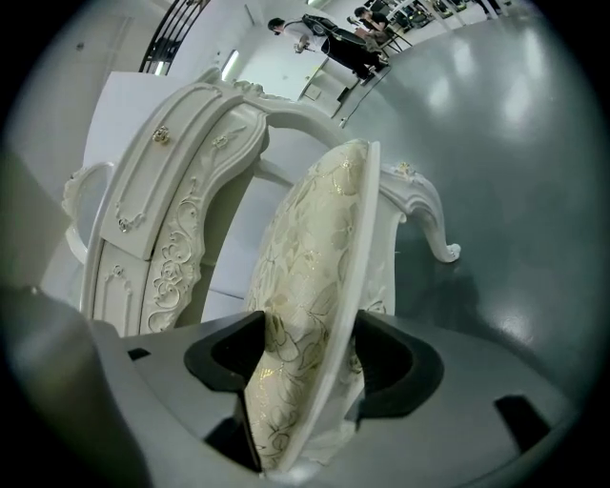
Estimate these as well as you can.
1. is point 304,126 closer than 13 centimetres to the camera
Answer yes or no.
no
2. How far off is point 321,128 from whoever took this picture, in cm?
roughly 32.5 centimetres
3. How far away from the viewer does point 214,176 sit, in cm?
roughly 21.5 centimetres
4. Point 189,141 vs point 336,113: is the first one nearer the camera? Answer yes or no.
yes
